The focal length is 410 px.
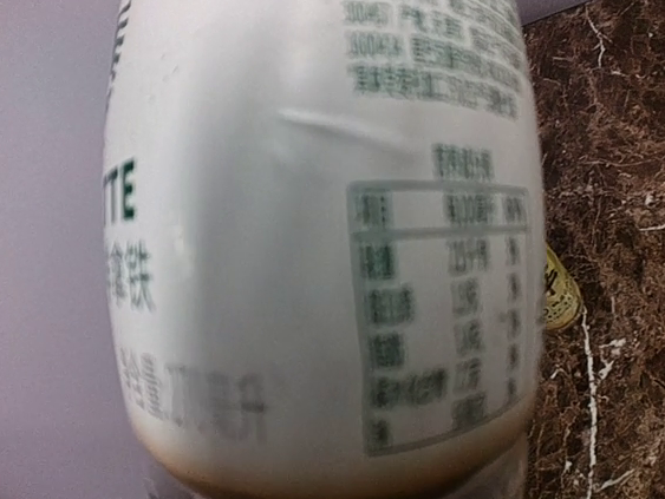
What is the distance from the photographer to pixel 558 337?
368 millimetres

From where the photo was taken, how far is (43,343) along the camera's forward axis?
1.569 feet

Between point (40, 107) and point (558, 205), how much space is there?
74.6 cm

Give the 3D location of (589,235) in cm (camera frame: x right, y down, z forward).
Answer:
(28.7, -1.6, 38.9)

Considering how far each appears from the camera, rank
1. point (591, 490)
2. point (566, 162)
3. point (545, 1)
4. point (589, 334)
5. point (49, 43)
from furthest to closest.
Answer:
point (545, 1) → point (49, 43) → point (566, 162) → point (589, 334) → point (591, 490)

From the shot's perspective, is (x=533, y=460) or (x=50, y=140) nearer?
(x=533, y=460)

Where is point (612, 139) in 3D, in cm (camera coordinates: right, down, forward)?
(34.8, -13.7, 40.8)

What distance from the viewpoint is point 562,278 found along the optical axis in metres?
0.324

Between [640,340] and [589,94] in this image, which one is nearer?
[640,340]

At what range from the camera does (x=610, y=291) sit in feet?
1.124

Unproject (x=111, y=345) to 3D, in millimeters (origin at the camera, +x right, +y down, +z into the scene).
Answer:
(-337, 145, 544)

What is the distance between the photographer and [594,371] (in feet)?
1.049

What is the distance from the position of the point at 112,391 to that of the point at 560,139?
74.6 centimetres

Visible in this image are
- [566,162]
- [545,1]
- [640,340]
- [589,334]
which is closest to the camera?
[640,340]

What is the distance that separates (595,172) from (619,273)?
140 mm

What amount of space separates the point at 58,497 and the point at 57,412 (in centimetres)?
14.8

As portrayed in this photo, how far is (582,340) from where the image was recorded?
34.5 centimetres

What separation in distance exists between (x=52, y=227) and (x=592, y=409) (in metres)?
0.707

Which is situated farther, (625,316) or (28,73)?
(28,73)

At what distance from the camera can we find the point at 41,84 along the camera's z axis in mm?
486

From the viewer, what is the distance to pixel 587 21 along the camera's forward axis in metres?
0.518

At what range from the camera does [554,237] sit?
426mm

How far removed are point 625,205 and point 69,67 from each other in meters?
0.800
